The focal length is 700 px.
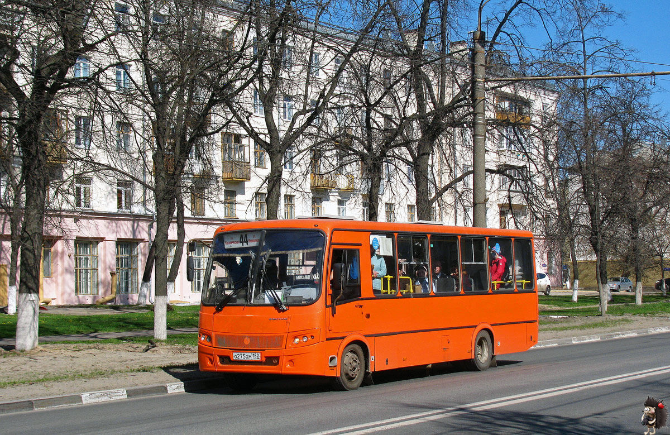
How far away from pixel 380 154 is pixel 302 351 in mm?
11317

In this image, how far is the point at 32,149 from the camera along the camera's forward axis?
14.5m

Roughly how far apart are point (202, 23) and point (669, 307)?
1166 inches

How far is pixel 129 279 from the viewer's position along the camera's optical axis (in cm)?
4047

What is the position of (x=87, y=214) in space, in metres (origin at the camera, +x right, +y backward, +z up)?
(-13.14, -37.38, 0.15)

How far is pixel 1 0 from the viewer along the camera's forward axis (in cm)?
1239

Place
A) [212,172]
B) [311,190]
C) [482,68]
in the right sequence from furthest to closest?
[311,190] → [212,172] → [482,68]

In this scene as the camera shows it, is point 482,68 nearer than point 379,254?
No

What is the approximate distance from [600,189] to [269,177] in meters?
15.6

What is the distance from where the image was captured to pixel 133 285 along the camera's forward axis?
40656mm

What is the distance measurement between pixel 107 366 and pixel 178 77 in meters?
6.63

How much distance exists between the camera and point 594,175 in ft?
91.5

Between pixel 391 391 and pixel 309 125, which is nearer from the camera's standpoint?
pixel 391 391

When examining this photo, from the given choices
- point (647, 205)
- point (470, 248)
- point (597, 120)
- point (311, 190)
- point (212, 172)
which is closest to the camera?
point (470, 248)

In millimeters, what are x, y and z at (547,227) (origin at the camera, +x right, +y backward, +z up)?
(7258, -24000, -343)

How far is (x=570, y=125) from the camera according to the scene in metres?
24.1

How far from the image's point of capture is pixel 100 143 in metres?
15.3

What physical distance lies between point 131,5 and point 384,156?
8.59 meters

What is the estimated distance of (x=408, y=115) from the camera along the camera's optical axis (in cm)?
2819

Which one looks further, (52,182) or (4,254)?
(4,254)

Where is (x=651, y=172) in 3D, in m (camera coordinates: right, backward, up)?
(14.57, -32.31, 2.05)

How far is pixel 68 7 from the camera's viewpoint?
524 inches

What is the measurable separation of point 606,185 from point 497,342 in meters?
16.0
